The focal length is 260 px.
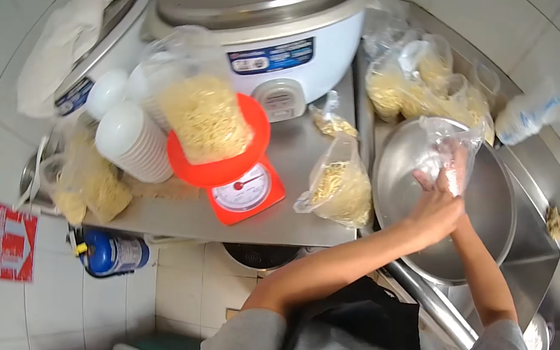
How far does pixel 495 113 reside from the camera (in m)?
0.502

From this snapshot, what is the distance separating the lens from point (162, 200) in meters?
0.534

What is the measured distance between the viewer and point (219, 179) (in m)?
0.369

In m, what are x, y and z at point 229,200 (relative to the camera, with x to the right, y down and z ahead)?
(-0.093, 0.045, 0.474)

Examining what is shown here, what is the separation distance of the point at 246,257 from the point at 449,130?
2.885 ft

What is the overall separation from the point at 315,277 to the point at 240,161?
0.195 meters

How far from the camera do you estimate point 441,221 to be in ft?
0.944

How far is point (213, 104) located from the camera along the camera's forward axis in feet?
1.026

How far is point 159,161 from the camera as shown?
1.551 ft

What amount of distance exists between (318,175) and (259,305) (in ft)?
0.602

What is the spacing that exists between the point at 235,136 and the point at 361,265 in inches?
9.30

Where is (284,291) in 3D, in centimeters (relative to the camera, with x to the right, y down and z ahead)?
(0.3, 13.1, 27.5)

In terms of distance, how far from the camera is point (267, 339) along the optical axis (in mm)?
220

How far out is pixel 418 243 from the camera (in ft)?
0.931

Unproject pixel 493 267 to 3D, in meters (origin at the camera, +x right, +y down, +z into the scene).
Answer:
(0.331, 0.136, 0.284)

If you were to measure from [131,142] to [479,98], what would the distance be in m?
0.767

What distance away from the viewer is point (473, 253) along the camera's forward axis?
1.017 ft
